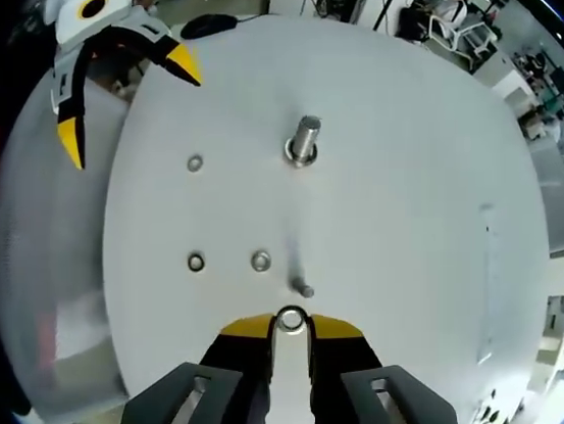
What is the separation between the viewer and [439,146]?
276mm

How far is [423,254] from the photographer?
23.1cm

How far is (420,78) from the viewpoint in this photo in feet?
1.05

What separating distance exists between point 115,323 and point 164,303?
0.282 feet

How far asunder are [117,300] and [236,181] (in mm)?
205

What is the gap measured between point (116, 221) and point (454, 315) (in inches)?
18.74

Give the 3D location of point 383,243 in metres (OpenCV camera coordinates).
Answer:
(0.118, 0.036, 0.229)

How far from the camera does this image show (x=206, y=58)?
277mm

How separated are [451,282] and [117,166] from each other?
0.49 meters

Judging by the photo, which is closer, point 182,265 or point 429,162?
point 182,265

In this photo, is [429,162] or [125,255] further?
[429,162]

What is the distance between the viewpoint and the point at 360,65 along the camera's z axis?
0.30m

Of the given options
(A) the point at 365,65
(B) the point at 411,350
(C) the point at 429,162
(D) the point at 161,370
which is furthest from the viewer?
(A) the point at 365,65

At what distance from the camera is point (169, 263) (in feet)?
0.67

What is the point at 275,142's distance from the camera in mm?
246

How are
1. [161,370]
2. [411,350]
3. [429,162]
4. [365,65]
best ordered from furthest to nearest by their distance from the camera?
[365,65]
[429,162]
[411,350]
[161,370]

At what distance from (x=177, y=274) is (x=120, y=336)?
12.5cm

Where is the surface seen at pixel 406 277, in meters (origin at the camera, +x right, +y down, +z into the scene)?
(0.150, 0.077, 0.222)

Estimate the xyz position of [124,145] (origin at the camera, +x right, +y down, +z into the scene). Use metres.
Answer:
(-0.216, -0.094, 0.232)

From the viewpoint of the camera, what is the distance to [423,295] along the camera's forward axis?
0.22m

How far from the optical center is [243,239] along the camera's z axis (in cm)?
21.6

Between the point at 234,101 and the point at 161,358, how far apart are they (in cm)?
32.9
